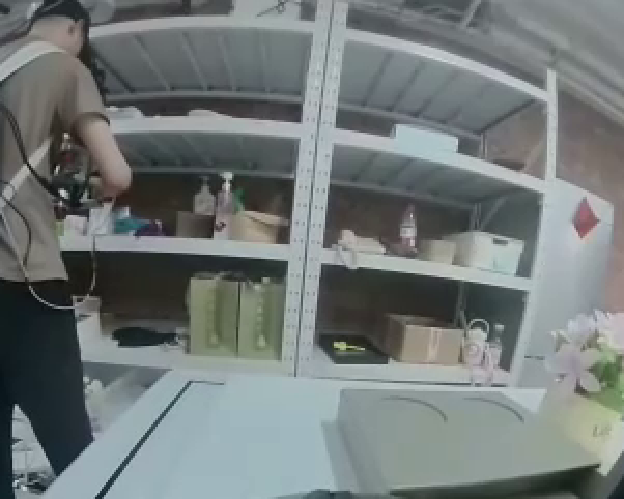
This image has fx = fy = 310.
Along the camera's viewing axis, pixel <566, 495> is 19 centimetres out.
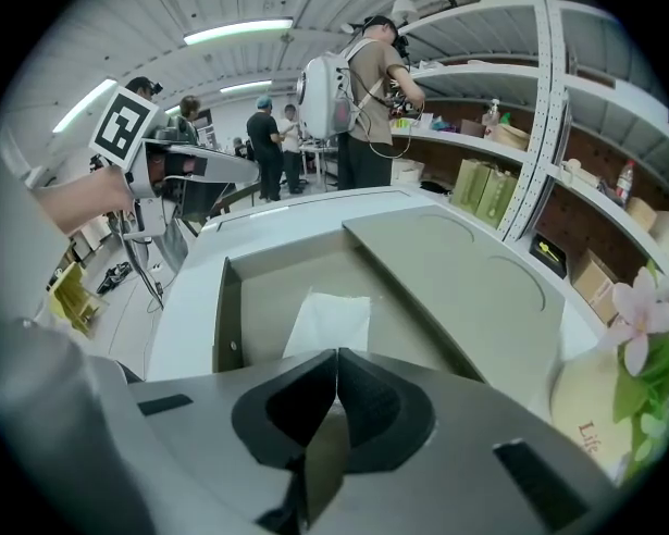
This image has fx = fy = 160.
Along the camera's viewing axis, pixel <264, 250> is 19 centimetres out.
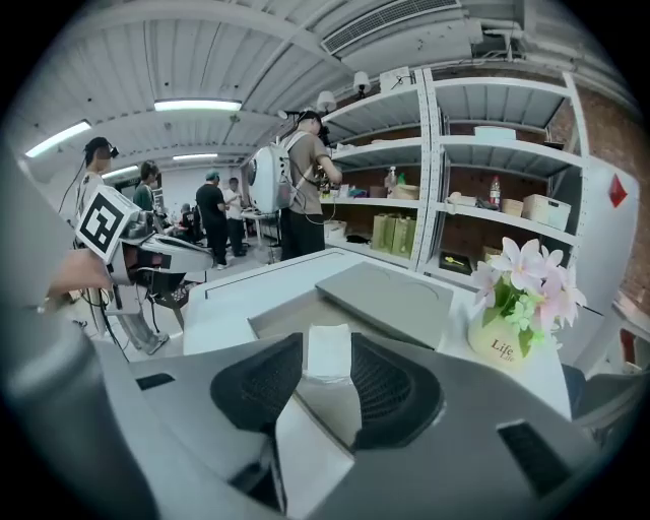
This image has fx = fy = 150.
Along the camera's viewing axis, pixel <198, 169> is 392 centimetres out.
